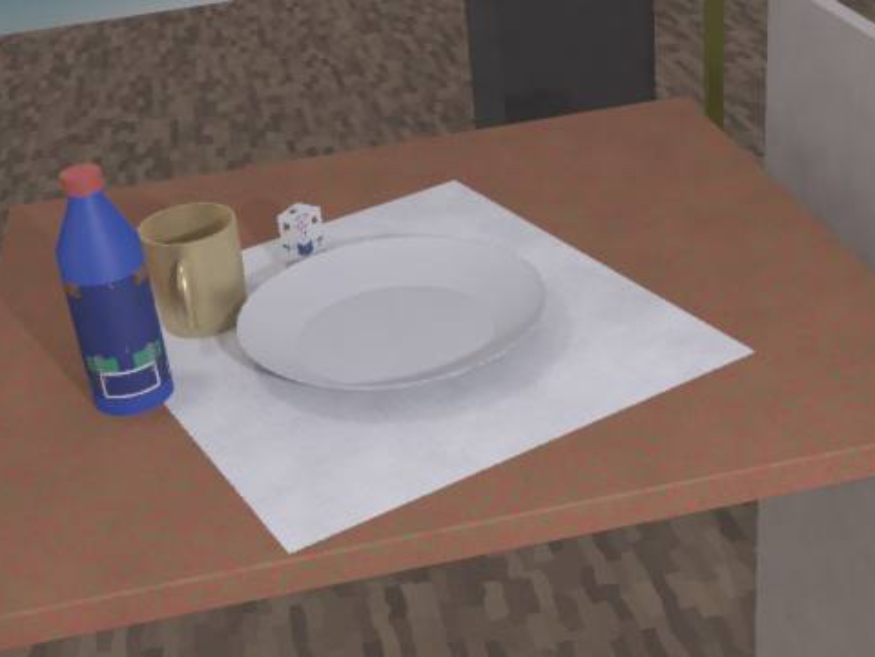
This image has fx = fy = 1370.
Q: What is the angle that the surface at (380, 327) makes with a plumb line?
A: 90°.
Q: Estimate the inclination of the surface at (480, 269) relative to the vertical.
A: 60°.
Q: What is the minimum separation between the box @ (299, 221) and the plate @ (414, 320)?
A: 11 mm.
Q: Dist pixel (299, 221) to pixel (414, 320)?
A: 148 mm.
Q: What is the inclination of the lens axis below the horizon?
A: 29°.
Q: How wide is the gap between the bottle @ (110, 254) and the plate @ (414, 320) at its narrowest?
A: 58 mm.
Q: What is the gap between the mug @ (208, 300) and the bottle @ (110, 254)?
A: 32 mm.
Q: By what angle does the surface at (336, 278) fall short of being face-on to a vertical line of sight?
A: 29°.
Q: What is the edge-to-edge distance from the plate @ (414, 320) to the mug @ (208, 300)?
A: 13 mm.
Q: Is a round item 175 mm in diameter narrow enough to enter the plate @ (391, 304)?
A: Yes.
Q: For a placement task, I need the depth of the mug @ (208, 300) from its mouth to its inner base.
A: 89 mm.
